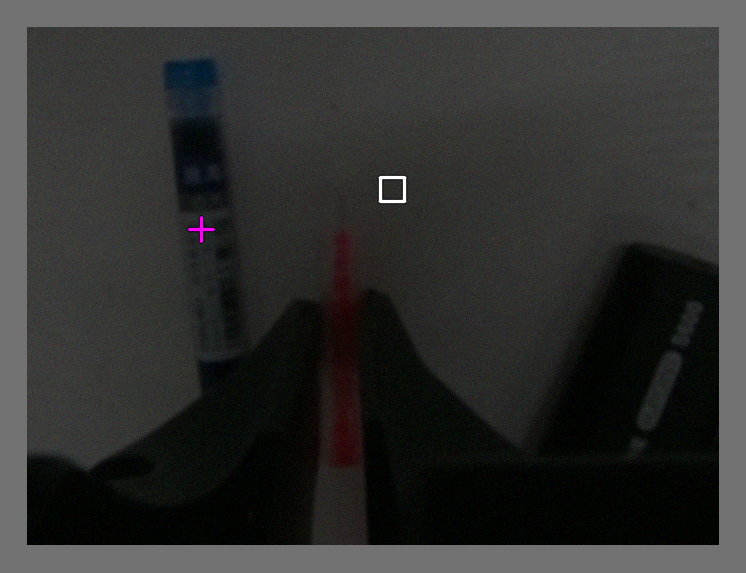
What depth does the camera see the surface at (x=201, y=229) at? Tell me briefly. Estimated at 15.2 cm.
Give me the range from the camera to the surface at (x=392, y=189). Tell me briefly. Close to 14.6 cm.
